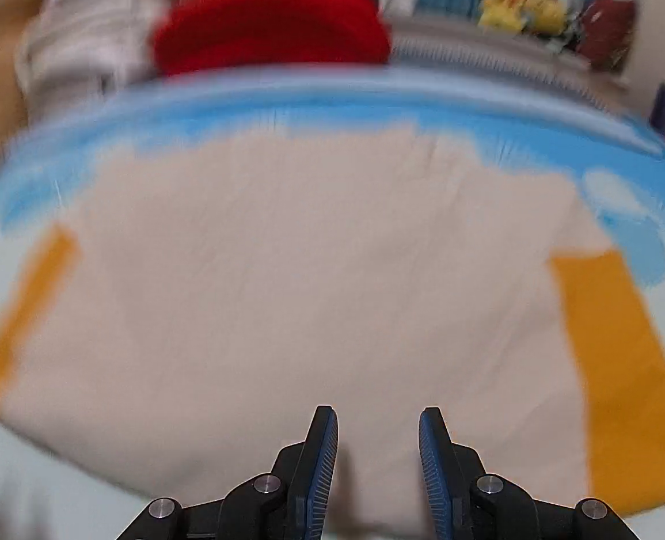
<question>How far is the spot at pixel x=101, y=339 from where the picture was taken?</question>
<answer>245 millimetres</answer>
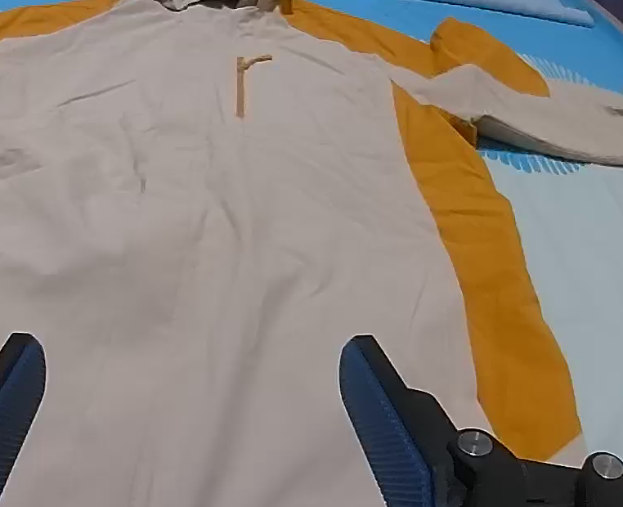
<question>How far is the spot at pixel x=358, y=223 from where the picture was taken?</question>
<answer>390 millimetres</answer>
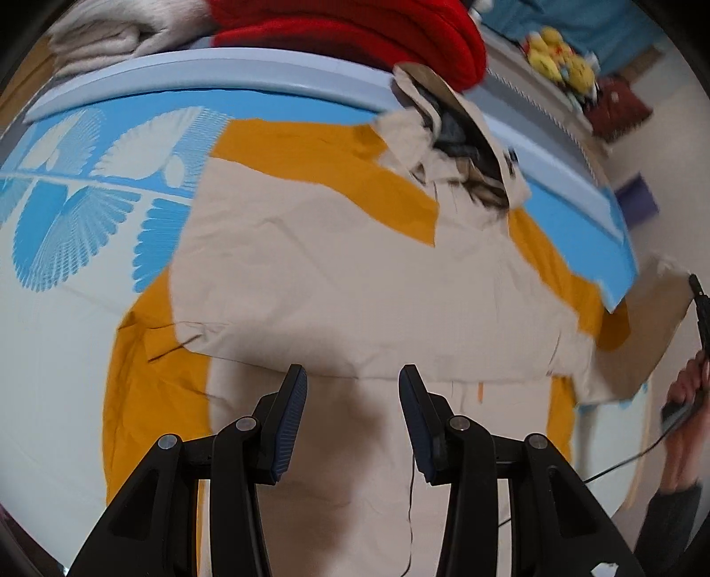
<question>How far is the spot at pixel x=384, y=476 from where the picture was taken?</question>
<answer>217 millimetres</answer>
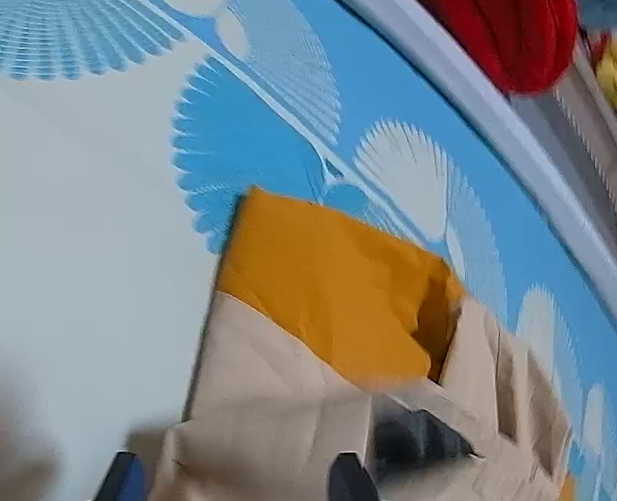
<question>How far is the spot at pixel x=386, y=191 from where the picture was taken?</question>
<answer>407 millimetres</answer>
